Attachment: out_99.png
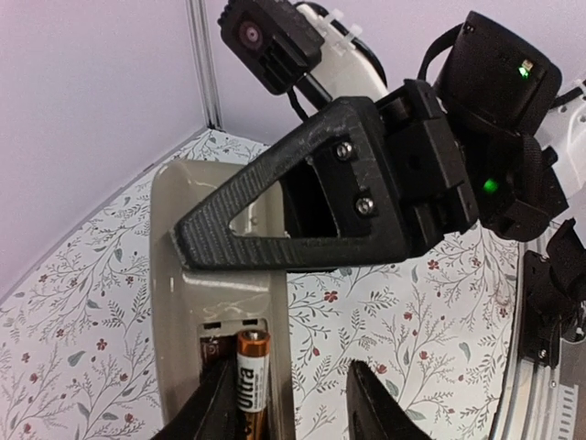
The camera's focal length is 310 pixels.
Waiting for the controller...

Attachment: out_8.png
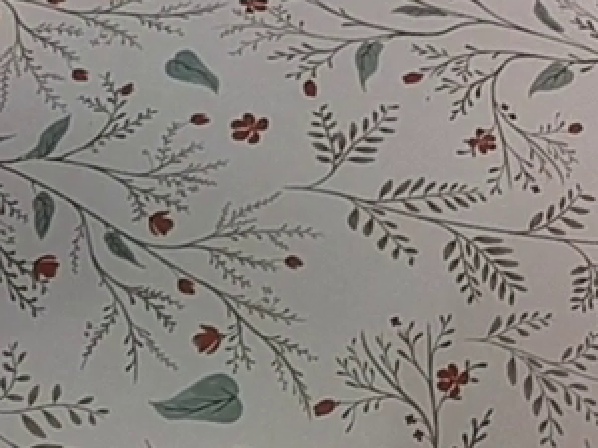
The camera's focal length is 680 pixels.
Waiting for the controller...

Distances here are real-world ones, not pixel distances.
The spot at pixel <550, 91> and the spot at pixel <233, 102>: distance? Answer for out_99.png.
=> 691 mm.
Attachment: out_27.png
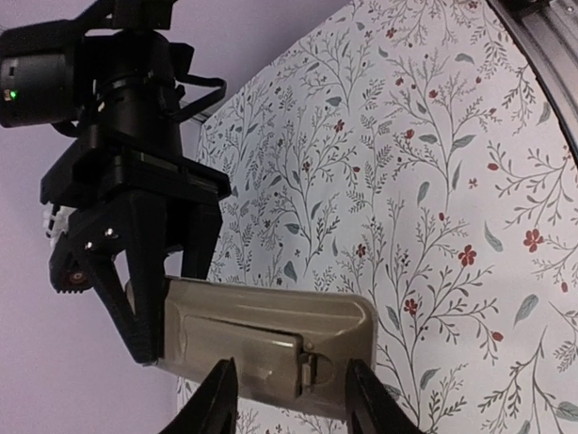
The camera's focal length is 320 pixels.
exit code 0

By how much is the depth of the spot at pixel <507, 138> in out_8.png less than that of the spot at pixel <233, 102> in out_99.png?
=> 409 mm.
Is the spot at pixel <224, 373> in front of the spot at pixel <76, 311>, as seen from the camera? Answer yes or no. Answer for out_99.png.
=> Yes.
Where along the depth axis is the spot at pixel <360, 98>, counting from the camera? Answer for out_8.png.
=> 317 mm.
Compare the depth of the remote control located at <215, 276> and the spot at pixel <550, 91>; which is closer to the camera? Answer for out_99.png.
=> The remote control located at <215, 276>.
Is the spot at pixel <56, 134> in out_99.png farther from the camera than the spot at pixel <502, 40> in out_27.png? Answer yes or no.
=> Yes.
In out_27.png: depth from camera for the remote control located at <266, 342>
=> 107 mm.
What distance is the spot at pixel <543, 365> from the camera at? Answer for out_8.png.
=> 259 mm.
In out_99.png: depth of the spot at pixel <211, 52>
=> 652 mm.
